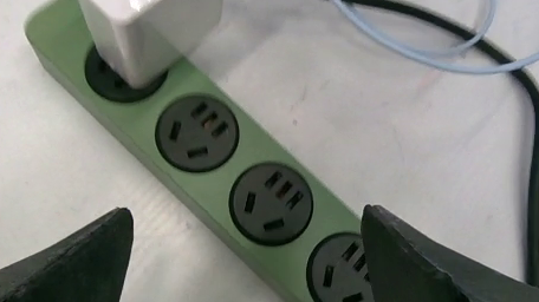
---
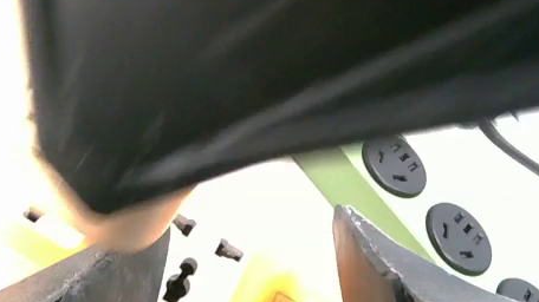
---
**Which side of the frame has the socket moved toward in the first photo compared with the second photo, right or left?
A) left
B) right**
A

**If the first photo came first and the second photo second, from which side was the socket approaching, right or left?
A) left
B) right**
A

